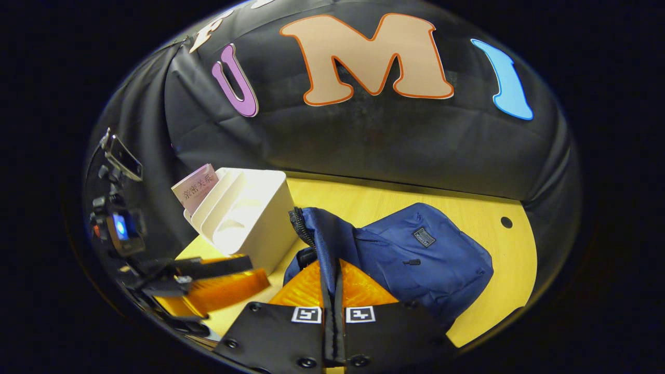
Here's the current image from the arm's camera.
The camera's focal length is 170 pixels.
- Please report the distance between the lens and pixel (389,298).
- 7.7 centimetres
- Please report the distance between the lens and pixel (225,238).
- 28.6 centimetres
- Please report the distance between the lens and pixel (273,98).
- 38.7 centimetres
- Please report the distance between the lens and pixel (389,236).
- 35.5 centimetres
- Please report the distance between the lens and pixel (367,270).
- 29.1 centimetres
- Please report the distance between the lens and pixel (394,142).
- 41.1 centimetres
